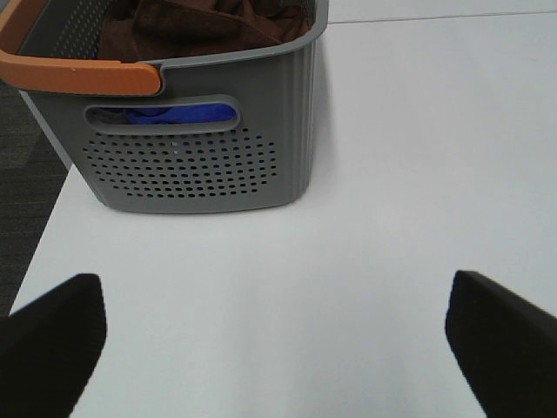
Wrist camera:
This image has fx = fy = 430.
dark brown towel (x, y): <204, 22>
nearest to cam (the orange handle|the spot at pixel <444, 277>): The orange handle
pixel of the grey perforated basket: <199, 165>
